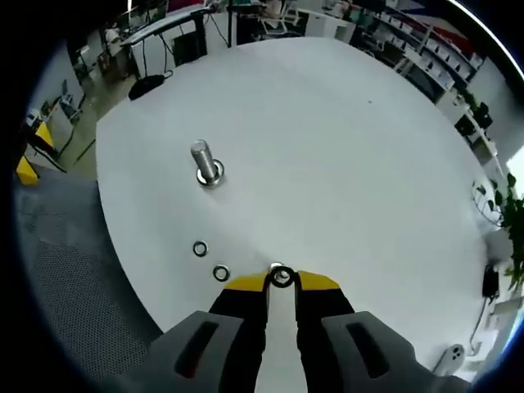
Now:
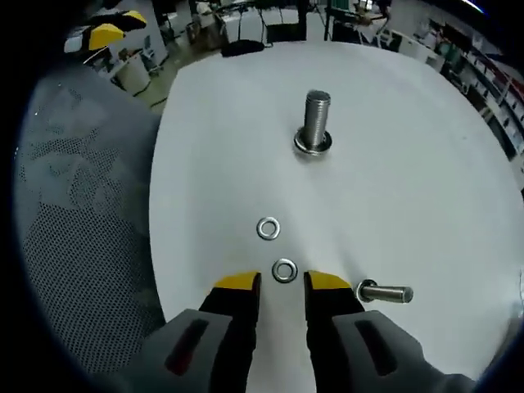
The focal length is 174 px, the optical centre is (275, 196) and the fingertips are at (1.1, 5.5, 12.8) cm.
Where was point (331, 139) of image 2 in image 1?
[223, 166]
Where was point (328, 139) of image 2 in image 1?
[221, 167]
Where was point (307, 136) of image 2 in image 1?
[204, 172]
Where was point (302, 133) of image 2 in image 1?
[200, 171]
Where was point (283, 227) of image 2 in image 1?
[209, 244]
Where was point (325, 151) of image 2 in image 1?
[222, 177]
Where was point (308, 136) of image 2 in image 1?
[205, 172]
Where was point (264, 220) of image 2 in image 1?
[196, 243]
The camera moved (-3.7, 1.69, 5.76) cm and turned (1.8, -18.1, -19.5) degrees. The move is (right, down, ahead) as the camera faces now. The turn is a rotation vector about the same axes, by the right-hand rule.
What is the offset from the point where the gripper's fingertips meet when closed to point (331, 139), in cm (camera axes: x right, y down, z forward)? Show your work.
Same point in image 1: (223, 166)
Lens distortion: too large to triangulate
Depth by eye ≈ 15.4 cm
Right of the camera ≈ 5.3 cm
Down from the camera ≈ -5.4 cm
Offset = (right, down, depth) − fingertips = (5.3, -5.4, 15.4) − (1.1, 5.5, 12.8) = (4.2, -10.9, 2.6) cm
If I closed now, would that point be between the fingertips? no
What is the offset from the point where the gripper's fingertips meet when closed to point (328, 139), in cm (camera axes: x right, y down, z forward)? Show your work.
Same point in image 1: (221, 167)
Lens distortion: too large to triangulate
Depth by eye ≈ 15.4 cm
Right of the camera ≈ 5.0 cm
Down from the camera ≈ -5.4 cm
Offset = (right, down, depth) − fingertips = (5.0, -5.4, 15.4) − (1.1, 5.5, 12.8) = (3.9, -10.9, 2.6) cm
If I closed now, would that point be between the fingertips? no
